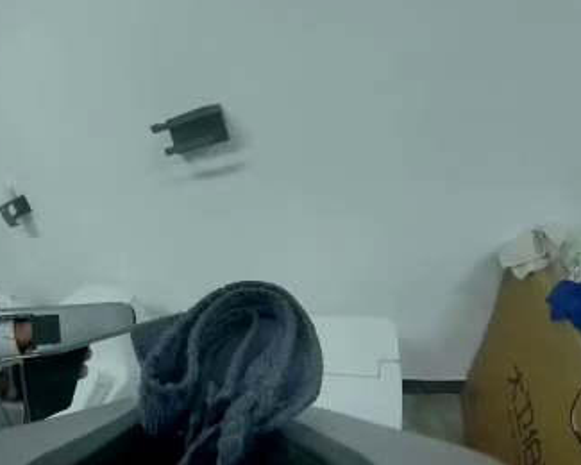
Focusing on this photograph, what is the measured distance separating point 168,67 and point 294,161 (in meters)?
0.43

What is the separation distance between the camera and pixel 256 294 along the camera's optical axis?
0.302ft

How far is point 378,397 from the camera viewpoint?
1.810 feet

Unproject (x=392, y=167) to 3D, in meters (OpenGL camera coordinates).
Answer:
(0.253, 0.159, -0.682)

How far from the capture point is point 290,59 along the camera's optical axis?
1.978 feet

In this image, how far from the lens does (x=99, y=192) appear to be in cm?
85.0

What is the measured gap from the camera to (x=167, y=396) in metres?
0.07

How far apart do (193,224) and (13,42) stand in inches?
42.16

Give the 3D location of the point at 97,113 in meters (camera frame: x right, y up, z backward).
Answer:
(-0.608, 0.422, -0.710)

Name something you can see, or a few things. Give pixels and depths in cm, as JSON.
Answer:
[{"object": "cloth", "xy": [231, 353], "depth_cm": 8.2}]

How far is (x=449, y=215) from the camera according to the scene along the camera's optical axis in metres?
0.71

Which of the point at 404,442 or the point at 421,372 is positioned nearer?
the point at 404,442

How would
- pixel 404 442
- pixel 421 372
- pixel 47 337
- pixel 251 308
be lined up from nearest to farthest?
pixel 404 442, pixel 251 308, pixel 47 337, pixel 421 372

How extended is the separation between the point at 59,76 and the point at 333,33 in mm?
886

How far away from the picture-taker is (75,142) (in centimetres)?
76.5

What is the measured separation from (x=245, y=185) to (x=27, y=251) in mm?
1471

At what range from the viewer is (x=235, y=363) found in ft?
0.26

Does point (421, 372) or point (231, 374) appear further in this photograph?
point (421, 372)
